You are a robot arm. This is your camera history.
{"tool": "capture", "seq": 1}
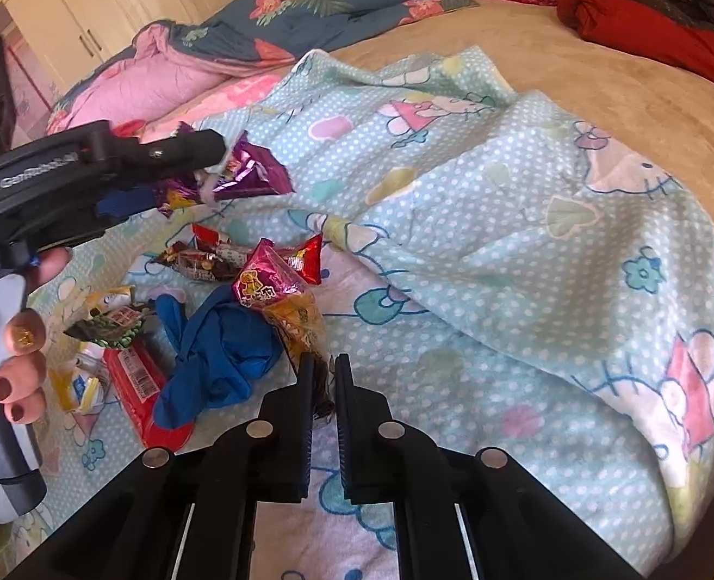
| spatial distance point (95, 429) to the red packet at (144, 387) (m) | 0.089 |
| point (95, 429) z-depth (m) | 0.161 |
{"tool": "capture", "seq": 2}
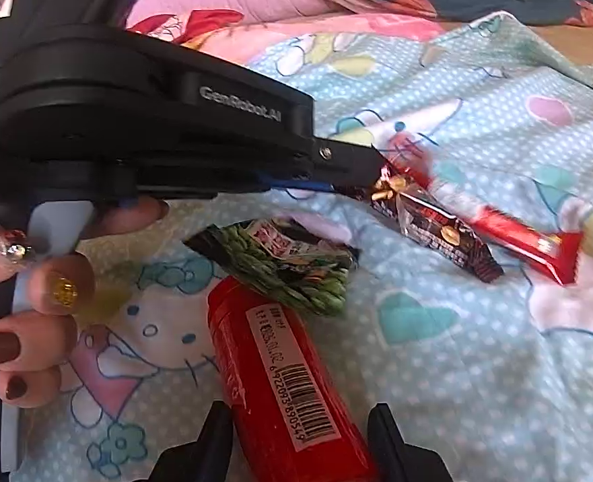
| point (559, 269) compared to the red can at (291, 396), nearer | red can at (291, 396) |
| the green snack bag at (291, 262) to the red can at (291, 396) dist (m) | 0.056 |
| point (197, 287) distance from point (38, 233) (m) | 0.100 |
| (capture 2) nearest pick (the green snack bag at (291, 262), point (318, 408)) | point (318, 408) |
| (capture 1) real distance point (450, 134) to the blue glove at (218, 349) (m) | 0.203 |
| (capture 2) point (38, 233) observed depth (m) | 0.098 |
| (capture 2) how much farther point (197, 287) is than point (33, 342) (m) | 0.099 |
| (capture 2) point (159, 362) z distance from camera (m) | 0.160 |
